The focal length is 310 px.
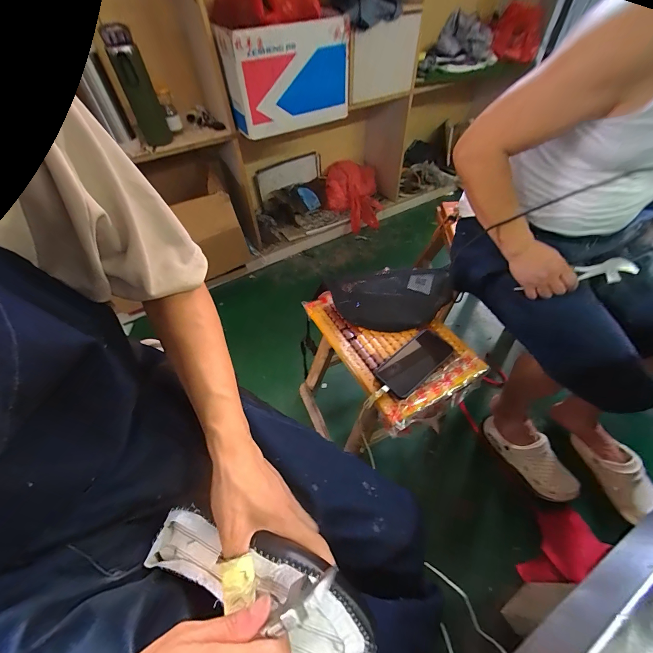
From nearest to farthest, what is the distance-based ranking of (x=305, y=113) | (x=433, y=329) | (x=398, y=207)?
(x=433, y=329), (x=305, y=113), (x=398, y=207)

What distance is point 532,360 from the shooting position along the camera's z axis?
2.403 ft

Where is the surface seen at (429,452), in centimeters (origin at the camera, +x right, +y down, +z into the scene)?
(33.8, 41.4, 101.5)

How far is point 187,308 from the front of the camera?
0.35 metres

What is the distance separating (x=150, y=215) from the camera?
317 millimetres

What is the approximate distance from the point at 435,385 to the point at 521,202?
1.398 feet

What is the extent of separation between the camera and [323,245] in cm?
158.7

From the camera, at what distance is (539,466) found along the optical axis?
0.85 m

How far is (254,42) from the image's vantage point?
0.83 metres

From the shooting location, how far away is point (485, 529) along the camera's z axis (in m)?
0.86

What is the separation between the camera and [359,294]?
2.372 ft

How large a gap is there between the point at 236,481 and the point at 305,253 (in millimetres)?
1358

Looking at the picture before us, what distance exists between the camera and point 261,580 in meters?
0.28

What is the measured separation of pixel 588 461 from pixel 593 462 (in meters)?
0.01

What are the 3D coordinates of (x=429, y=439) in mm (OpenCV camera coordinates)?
(342, 374, 1025)

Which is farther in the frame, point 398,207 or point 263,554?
point 398,207

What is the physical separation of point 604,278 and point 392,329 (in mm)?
413

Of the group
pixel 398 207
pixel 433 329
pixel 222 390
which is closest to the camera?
pixel 222 390

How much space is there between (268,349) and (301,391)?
1.061ft

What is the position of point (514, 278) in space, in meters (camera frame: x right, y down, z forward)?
(0.401, -0.103, 0.660)

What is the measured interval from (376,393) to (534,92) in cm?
58.0

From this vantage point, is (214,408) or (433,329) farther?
(433,329)

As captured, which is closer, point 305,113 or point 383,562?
point 383,562
